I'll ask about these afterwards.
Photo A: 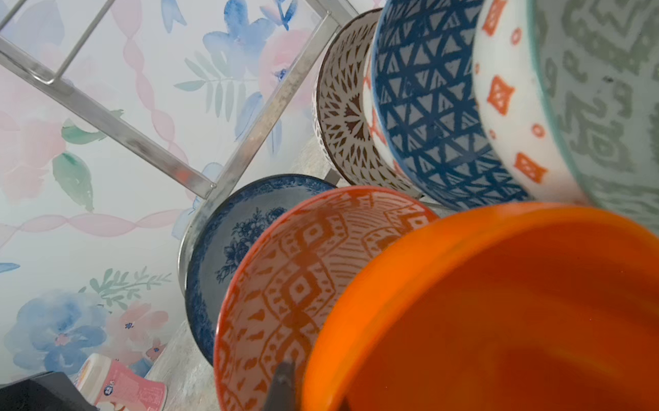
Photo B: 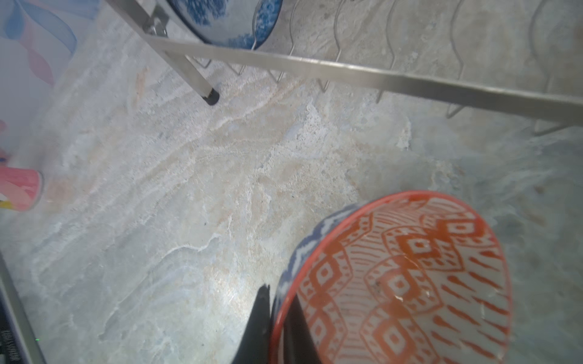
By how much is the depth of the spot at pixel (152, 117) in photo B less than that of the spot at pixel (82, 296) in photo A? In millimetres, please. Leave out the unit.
290

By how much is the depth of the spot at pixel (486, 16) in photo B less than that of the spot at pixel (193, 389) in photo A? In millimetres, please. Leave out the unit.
273

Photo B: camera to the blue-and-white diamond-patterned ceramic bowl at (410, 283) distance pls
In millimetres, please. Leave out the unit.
117

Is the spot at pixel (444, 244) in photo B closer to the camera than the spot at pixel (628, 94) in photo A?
yes

